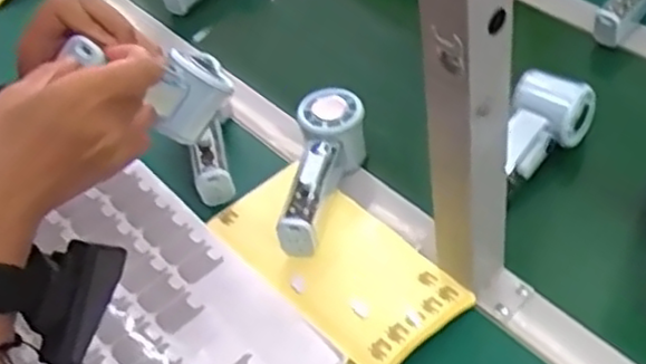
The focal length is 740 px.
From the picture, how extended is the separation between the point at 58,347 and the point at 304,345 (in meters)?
0.18

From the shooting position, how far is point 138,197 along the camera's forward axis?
2.195ft

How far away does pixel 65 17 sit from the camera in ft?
1.61

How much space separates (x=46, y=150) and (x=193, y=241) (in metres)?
0.22

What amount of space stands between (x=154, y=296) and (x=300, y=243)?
119mm

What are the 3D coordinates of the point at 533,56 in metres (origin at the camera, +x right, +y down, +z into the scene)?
(0.256, -0.152, 0.868)

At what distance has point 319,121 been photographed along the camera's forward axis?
65.1 cm

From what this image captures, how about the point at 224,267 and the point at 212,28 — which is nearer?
the point at 224,267

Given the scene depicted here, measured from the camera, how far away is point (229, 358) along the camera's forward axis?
1.784 feet

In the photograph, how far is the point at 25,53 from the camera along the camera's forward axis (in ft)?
1.62

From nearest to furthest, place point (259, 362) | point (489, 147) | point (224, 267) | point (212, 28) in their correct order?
point (489, 147) < point (259, 362) < point (224, 267) < point (212, 28)

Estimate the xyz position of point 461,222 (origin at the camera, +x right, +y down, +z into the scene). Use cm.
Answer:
(9.7, 2.9, 51.1)

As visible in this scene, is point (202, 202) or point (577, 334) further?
point (202, 202)

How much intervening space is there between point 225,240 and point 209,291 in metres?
0.07

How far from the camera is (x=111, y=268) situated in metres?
0.44

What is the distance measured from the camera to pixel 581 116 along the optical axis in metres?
0.65

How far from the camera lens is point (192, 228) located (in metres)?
0.63

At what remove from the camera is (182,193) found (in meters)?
0.66

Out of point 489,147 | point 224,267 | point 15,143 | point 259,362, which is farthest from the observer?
point 224,267

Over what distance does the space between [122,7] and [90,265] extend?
72.9cm

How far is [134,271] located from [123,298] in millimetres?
23

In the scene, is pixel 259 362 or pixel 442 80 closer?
pixel 442 80

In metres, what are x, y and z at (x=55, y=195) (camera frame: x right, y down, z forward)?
(-0.150, 0.008, 0.438)
